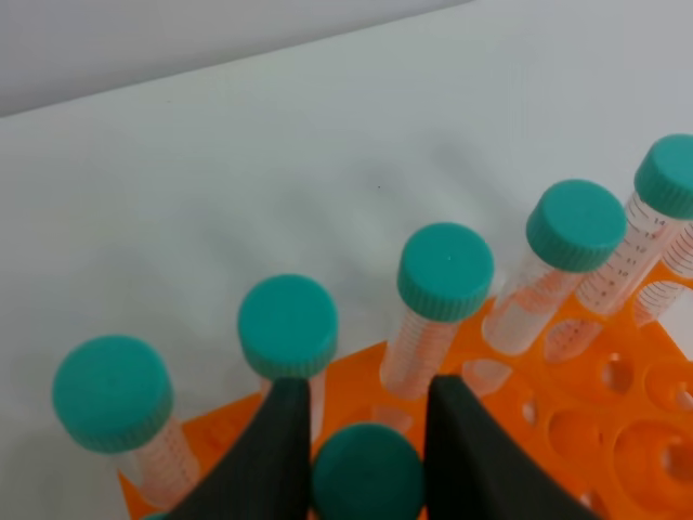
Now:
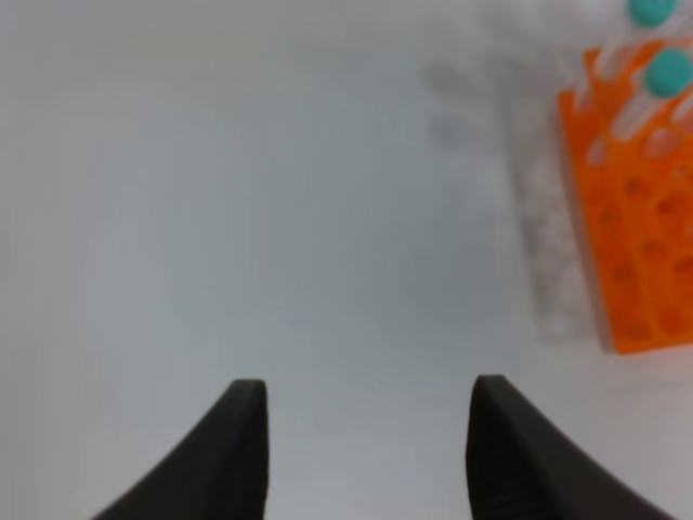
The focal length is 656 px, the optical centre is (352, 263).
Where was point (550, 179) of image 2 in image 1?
out of view
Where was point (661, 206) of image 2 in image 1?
out of view
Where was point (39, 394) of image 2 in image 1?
out of view
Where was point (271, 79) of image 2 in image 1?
out of view
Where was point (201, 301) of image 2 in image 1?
out of view
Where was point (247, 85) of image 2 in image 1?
out of view
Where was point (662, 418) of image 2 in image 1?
out of view
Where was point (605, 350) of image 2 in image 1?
out of view
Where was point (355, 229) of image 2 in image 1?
out of view
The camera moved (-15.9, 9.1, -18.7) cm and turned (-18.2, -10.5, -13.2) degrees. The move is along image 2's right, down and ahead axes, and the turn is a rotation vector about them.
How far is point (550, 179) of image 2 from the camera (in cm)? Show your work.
Same point in image 1: out of view, so can't triangulate
Depth ≈ 40.4 cm
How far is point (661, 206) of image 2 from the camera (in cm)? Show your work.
Same point in image 1: out of view, so can't triangulate
Depth ≈ 35.6 cm
